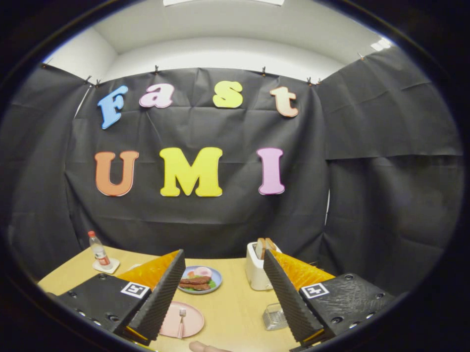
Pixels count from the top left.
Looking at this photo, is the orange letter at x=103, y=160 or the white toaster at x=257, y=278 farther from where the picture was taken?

the orange letter

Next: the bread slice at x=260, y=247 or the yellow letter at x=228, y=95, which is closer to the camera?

the bread slice

